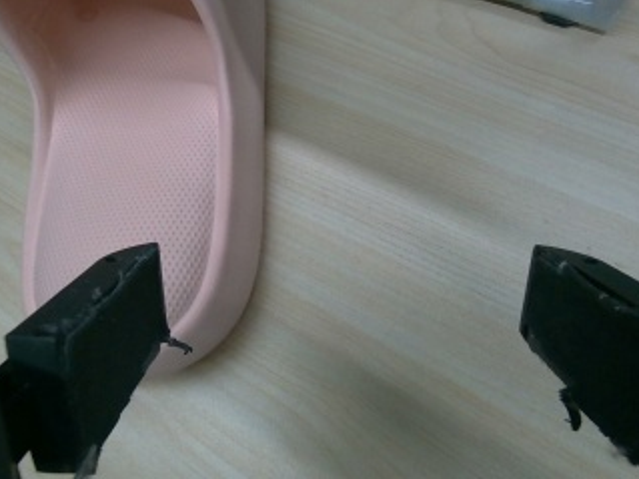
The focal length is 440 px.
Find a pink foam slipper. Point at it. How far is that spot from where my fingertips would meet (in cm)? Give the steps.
Where the fingertips would meet: pixel (339, 271), depth ~ 11.2 cm
Pink foam slipper: pixel (143, 67), depth ~ 18.3 cm
Ahead = object depth - fingertip depth = 18.3 - 11.2 = 7.1 cm
Right of the fingertips ~ -7.7 cm
Down from the fingertips ~ -8.1 cm
Straight-line distance = sqrt(ahead**2 + right**2 + down**2) = sqrt(7.1**2 + (-7.7)**2 + (-8.1)**2) = 13.2 cm
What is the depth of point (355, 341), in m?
0.156
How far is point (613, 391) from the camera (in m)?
0.071
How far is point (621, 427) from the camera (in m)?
0.070
